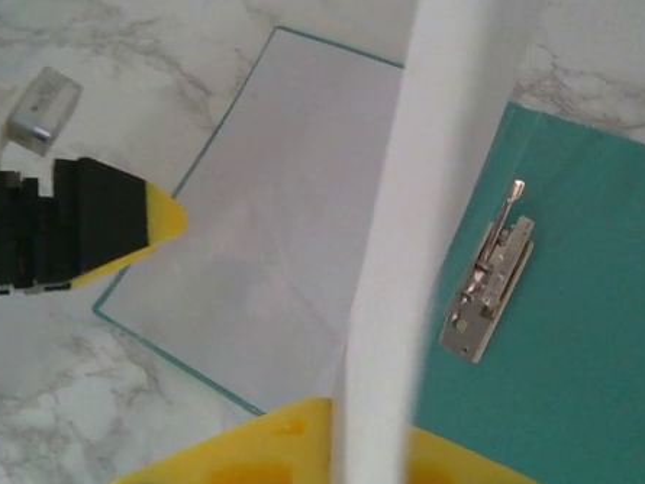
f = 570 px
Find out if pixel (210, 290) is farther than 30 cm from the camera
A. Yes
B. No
A

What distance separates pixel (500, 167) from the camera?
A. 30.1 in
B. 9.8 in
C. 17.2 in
C

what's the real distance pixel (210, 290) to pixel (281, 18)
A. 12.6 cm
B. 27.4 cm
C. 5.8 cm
B

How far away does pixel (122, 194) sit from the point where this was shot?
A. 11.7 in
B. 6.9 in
A

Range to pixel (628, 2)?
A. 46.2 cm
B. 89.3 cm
A

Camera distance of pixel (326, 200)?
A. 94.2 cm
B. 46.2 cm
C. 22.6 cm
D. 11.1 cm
B

